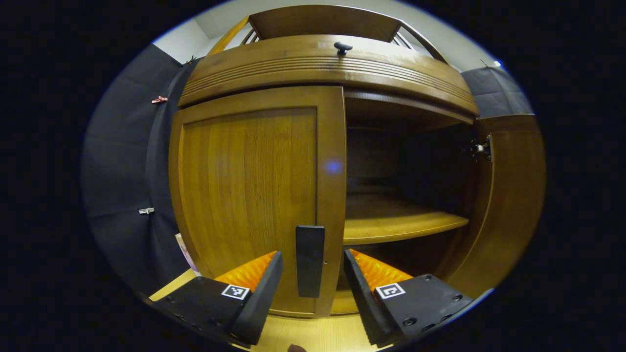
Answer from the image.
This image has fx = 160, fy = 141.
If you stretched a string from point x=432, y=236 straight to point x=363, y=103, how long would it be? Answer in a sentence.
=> As the crow flies, point x=432, y=236 to point x=363, y=103 is 15.8 in.
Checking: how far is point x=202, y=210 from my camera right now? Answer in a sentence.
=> Along the camera's viewing axis, point x=202, y=210 is 7.8 in out.
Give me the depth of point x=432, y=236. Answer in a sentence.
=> From the lens, point x=432, y=236 is about 11.8 in away.
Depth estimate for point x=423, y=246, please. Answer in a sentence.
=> The depth at point x=423, y=246 is 13.0 in.
